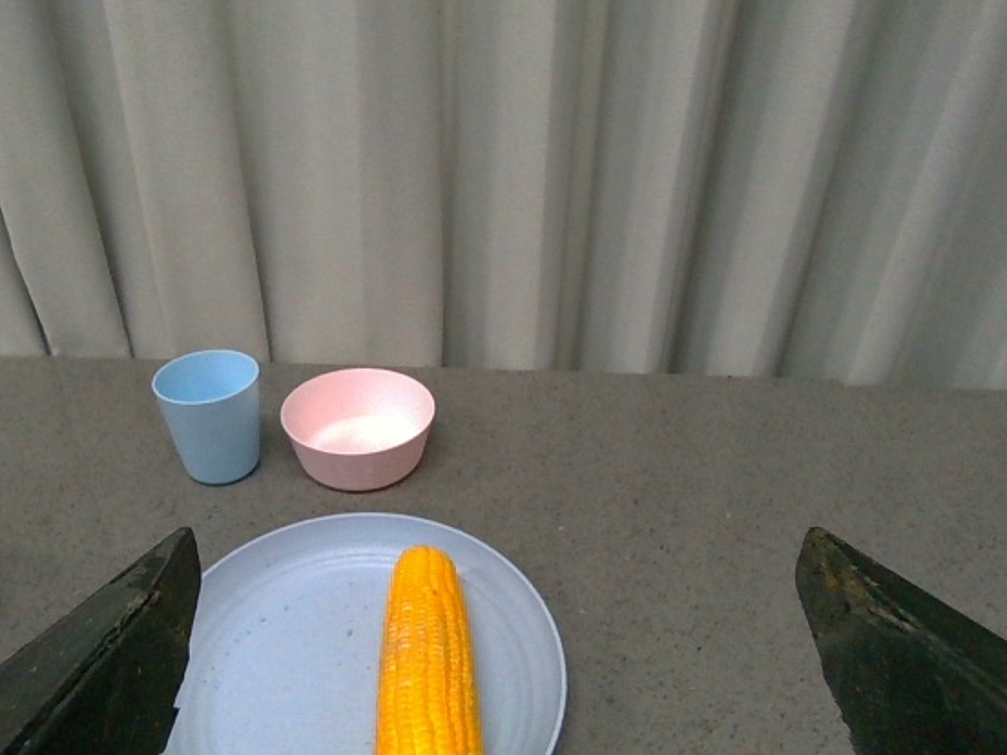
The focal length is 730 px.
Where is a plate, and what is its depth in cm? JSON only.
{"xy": [274, 701], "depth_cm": 38.7}
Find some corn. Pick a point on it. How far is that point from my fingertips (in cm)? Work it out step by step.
Where the fingertips would meet: pixel (481, 545), depth ≈ 10.0 cm
Corn: pixel (429, 746), depth ≈ 31.8 cm
Forward = object depth − fingertip depth = 31.8 − 10.0 = 21.8 cm
Right of the fingertips ≈ -0.5 cm
Down from the fingertips ≈ 13.8 cm
Total distance = √(forward² + right² + down²) = √(21.8² + (-0.5)² + 13.8²) = 25.8 cm
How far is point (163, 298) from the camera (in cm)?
67.3
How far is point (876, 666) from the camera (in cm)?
8.3
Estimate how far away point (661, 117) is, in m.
0.592
